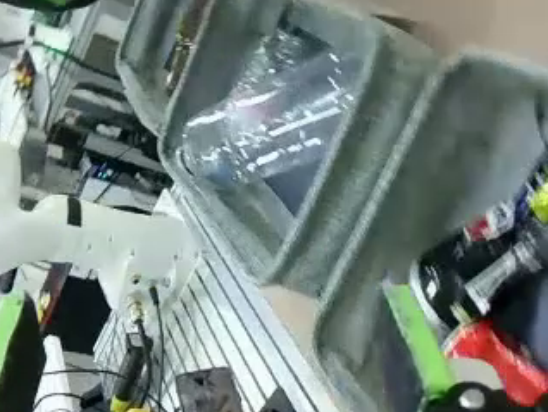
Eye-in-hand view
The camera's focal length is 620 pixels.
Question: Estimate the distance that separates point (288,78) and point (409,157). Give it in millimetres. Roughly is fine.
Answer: 277 mm

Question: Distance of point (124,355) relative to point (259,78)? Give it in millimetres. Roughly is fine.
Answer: 598 mm

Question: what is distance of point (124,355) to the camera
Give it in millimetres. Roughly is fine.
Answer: 1038 mm

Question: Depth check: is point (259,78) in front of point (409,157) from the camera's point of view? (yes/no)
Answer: no

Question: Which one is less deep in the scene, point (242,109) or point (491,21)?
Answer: point (491,21)

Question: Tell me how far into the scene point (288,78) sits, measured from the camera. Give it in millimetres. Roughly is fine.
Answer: 626 mm

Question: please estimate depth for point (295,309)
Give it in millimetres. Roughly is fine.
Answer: 568 mm

